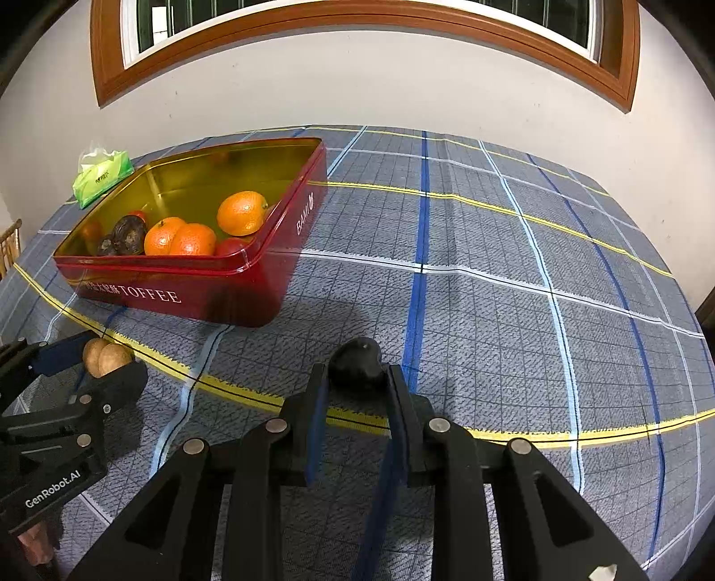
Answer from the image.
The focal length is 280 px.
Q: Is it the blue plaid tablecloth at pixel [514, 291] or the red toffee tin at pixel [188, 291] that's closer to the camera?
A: The red toffee tin
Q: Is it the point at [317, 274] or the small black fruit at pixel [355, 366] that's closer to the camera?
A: The small black fruit at pixel [355, 366]
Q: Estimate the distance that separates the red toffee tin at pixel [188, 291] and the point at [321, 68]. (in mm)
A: 571 mm
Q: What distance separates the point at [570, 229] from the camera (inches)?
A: 9.1 in
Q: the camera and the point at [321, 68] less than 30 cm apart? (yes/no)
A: No
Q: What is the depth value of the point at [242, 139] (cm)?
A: 39.5 cm
